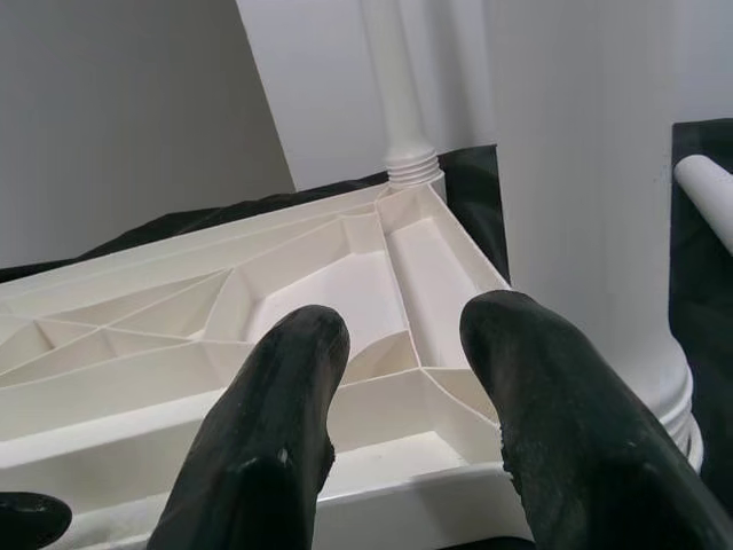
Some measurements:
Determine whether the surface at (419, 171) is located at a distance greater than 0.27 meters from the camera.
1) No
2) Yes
2)
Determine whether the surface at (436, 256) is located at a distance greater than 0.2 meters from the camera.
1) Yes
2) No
1)
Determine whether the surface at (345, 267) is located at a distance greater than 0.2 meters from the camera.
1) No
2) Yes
2)
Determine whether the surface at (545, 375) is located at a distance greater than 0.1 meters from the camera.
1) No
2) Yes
1)
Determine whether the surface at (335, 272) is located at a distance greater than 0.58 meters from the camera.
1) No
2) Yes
1)
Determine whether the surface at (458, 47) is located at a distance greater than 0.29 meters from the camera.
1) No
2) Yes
2)
